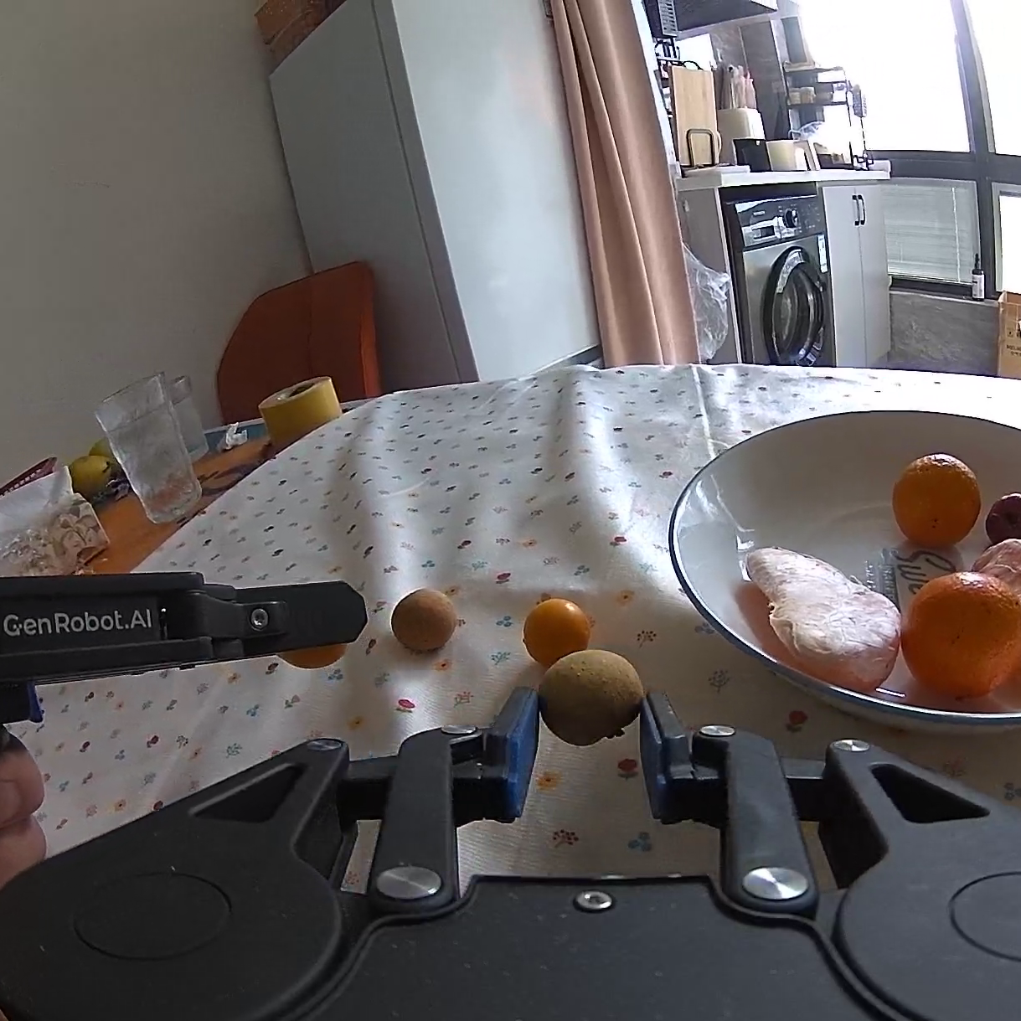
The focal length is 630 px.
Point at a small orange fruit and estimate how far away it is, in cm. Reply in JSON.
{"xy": [556, 629], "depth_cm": 22.9}
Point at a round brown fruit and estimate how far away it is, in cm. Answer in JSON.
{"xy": [592, 698], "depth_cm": 12.2}
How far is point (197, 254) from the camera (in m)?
1.035
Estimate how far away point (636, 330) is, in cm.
125.1
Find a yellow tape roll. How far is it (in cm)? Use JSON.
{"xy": [299, 409], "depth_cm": 54.2}
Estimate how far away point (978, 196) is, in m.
1.913
